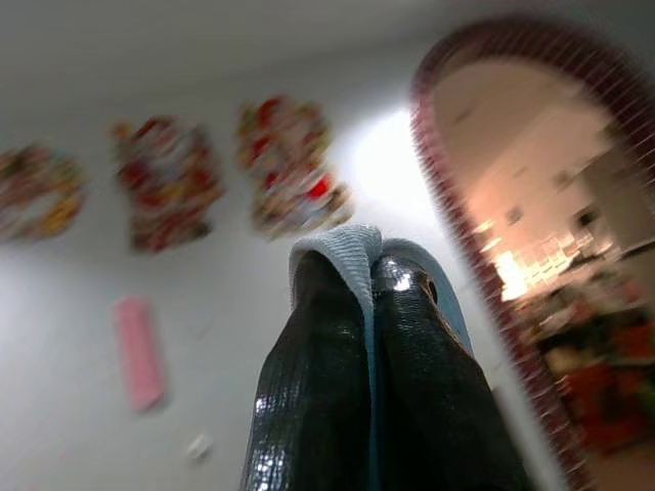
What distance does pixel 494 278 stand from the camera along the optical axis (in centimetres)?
101.9

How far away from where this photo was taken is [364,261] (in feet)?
0.25

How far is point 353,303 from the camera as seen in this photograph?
0.07 m

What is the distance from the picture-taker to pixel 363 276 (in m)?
0.07

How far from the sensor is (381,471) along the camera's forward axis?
6.0cm

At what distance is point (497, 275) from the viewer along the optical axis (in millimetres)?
1025

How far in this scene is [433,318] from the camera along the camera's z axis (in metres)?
0.07

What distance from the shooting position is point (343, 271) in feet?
0.24
